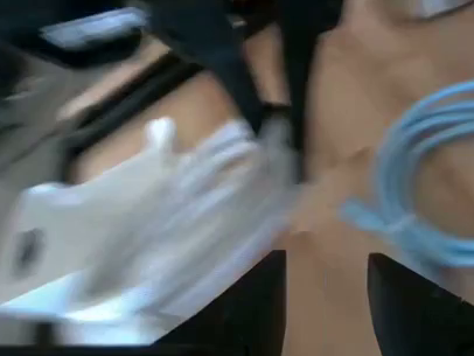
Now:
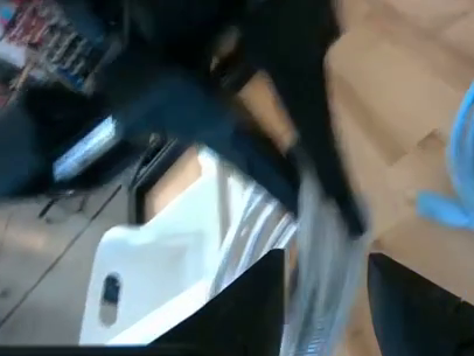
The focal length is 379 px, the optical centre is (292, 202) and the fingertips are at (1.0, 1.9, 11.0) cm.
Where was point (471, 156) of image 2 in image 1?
[391, 174]
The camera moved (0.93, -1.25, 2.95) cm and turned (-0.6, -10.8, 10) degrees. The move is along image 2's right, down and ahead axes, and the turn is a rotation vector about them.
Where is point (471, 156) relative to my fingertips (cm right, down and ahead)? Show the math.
In image 1: (391, 174)
Lens distortion: small
Corrected for the turn = (391, 174) rotated by (0.6, 10.8, -10) degrees = (465, 143)
Parallax in y = 143 - 156 = -13 px
Pixels from centre = 143 - 202 = -59 px
Depth = (focal length · move down - pixels from centre · move ahead) / parallax = (379 · (-1.25) - (-59) · 2.95) / (-13) = (-473.75 - (-174.05)) / (-13) = -299.7 / (-13) = 23.1 cm
Right of the camera = (x - centre x) · depth / focal length = (471 - 292) · 23.1 / 379 = 10.9 cm
Down from the camera = (y - centre y) · depth / focal length = (156 - 202) · 23.1 / 379 = -2.8 cm
From the fingertips = (right, down, depth) - fingertips = (10.9, -2.8, 23.1) - (1.0, 1.9, 11.0) = (9.9, -4.7, 12.1) cm
Is that point where the fingertips would close? no
